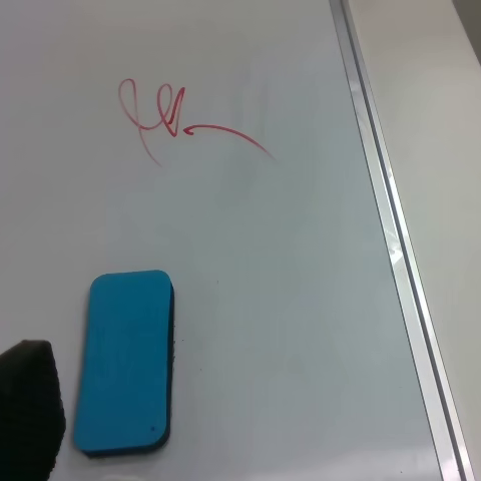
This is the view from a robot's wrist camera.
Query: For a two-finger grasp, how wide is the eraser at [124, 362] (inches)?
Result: 2.2 inches.
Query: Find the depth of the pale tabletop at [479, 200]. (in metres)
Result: 0.484 metres.
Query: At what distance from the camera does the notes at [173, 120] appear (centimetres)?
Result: 53.0 centimetres.
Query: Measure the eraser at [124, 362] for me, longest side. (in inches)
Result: 4.9 inches.
